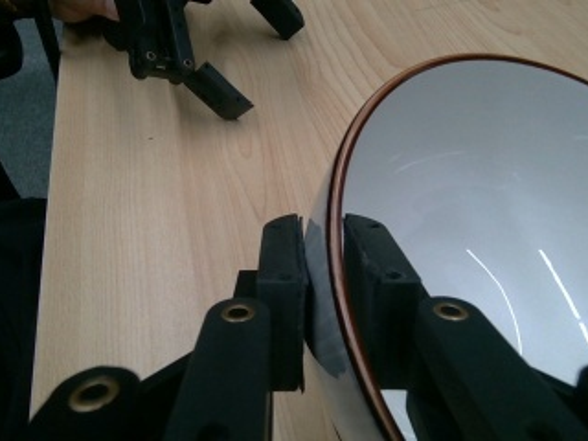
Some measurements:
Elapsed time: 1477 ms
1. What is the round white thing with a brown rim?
It is a bowl.
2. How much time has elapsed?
The elapsed time is 1477 ms.
3. Tell me how far into the scene the point at <87, 155> sits, measured from the camera. I need it in inches.
Seen from the camera, the point at <87, 155> lies at a depth of 10.2 in.
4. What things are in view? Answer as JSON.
["bowl", "wooden table", "black gripper fingers", "second black gripper", "hand", "floor"]
5. Could you work out the distance between the point at <87, 155> and the bowl at pixel <506, 221>, in inches?
The bowl at pixel <506, 221> lies at a distance from the point at <87, 155> of about 9.7 in.
6. Find the distance between the bowl at pixel <506, 221> and the camera. I need it in inches.
The distance from the camera to the bowl at pixel <506, 221> is 6.7 in.
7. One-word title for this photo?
Grasping
